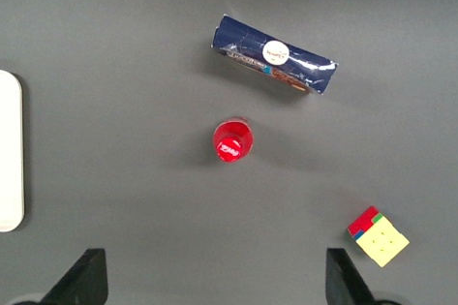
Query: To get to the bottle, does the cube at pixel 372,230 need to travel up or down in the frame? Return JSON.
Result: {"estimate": "up"}
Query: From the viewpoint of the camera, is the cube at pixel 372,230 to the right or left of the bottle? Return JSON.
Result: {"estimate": "right"}
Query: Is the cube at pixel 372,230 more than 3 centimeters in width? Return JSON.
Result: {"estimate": true}
